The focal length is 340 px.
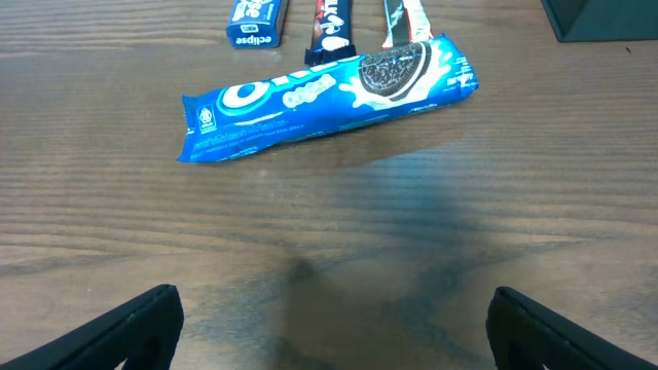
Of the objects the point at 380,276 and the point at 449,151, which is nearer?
the point at 380,276

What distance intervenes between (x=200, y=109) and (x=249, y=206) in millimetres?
64

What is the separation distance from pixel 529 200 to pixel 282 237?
14.5cm

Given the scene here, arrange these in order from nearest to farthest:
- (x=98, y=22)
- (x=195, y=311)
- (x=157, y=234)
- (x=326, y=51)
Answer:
(x=195, y=311) < (x=157, y=234) < (x=326, y=51) < (x=98, y=22)

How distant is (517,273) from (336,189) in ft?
0.358

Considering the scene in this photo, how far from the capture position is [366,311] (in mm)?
171

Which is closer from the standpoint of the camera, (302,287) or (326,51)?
(302,287)

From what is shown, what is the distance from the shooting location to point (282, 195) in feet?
0.676

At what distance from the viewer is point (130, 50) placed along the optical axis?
0.925 feet

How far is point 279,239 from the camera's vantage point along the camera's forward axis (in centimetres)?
19.3

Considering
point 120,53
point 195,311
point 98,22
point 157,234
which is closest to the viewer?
point 195,311

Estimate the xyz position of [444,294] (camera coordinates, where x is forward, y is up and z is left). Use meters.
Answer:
(0.172, -0.057, -0.059)

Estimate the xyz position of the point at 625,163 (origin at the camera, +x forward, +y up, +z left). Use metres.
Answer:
(0.200, 0.013, -0.178)

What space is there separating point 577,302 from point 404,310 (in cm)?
8.6

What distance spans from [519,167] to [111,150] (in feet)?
0.891

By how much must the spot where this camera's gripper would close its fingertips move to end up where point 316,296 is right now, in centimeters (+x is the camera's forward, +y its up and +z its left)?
(8.1, -2.5, 0.7)

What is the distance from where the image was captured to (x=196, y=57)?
27.2 cm

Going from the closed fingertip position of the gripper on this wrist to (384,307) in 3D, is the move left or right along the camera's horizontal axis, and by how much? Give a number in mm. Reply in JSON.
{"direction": "right", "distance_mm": 28}

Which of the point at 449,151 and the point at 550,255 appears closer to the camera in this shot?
the point at 550,255

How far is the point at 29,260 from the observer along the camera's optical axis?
7.79 inches

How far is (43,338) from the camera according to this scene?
17.6 centimetres

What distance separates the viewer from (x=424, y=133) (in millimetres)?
220

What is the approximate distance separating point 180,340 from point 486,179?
19.4 centimetres

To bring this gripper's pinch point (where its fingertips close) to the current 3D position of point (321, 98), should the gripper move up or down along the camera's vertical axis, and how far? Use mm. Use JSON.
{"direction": "up", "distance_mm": 84}

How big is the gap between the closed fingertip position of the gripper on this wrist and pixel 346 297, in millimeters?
84

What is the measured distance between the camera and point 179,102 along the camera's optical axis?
9.82 inches

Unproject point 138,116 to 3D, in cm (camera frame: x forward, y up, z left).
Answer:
(24.6, 5.1, 14.3)
